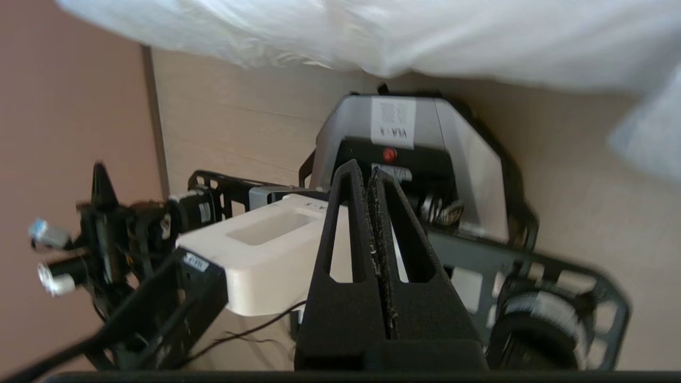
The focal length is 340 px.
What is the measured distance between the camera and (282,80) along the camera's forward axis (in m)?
1.237

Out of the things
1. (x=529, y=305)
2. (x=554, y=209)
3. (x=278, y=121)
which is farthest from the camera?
(x=278, y=121)

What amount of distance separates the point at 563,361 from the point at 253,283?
11.90 inches

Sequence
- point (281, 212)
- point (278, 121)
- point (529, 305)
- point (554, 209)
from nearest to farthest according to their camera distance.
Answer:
point (529, 305), point (281, 212), point (554, 209), point (278, 121)

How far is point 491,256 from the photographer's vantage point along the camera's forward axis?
0.430 m

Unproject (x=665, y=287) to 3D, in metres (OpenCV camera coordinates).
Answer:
(0.703, 0.207, 0.732)

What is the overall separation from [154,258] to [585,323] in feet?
2.142

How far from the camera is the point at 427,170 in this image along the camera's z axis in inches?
28.17

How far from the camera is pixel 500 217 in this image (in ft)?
2.203

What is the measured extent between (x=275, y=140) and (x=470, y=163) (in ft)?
2.863

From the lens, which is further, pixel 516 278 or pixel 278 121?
pixel 278 121

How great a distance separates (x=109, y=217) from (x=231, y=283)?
36.5 centimetres

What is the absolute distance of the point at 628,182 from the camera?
2.317 feet

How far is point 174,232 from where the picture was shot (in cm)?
66.5

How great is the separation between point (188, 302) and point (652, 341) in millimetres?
1003

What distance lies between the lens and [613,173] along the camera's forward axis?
0.717m

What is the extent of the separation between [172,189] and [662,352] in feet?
7.348

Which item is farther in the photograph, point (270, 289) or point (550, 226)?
point (550, 226)

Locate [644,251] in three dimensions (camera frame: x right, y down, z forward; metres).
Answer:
(0.661, 0.130, 0.735)

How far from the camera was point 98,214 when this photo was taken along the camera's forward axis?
1.878ft

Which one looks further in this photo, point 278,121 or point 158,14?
point 278,121

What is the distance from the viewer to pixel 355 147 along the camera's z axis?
79.2 centimetres

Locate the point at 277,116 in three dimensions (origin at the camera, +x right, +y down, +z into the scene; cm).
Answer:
(-24.8, -29.2, 130.3)
